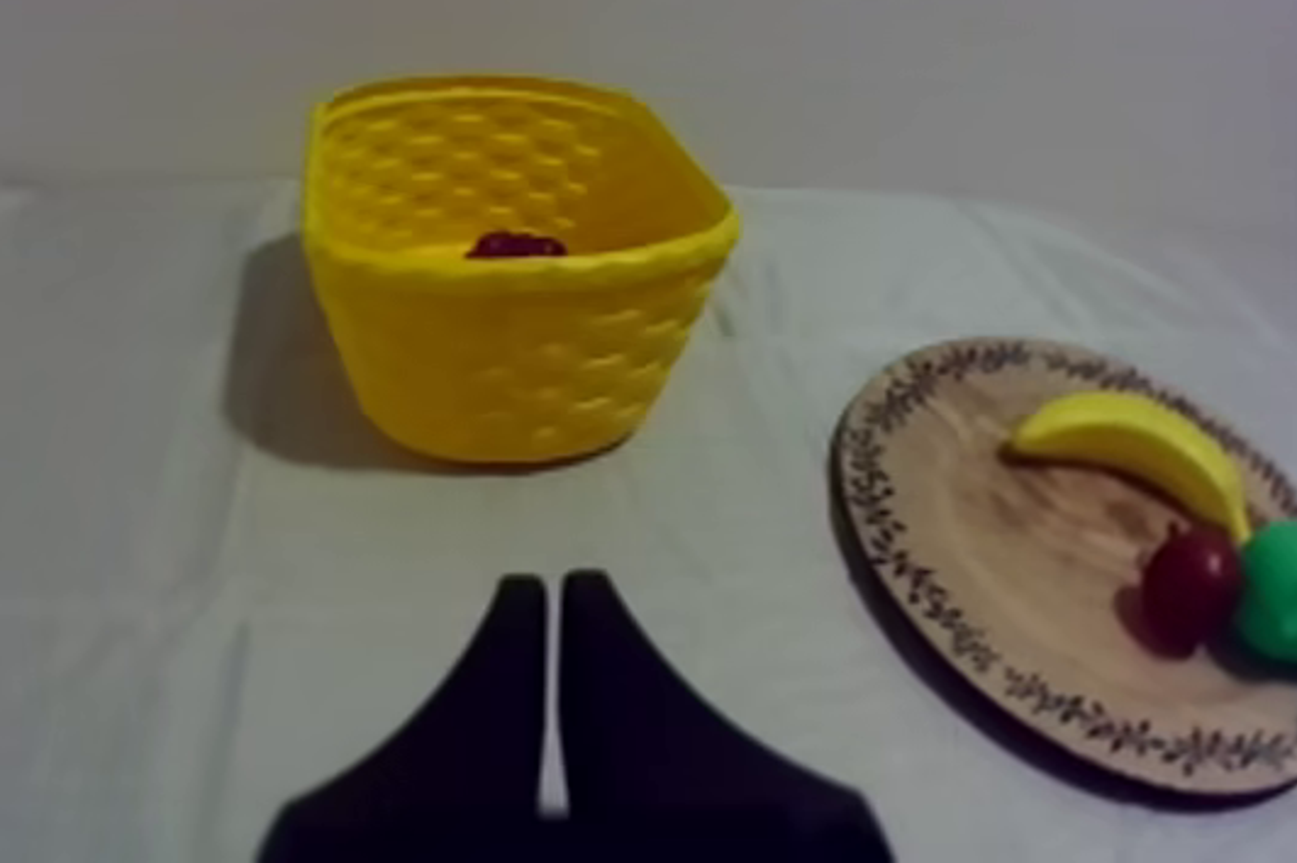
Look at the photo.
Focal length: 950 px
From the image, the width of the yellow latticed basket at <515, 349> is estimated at 0.17 meters.
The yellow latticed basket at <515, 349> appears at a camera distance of 0.38 meters.
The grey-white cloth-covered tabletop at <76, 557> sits 0.37 meters from the camera.
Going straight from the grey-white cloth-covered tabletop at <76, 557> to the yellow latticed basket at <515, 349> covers 0.21 meters.
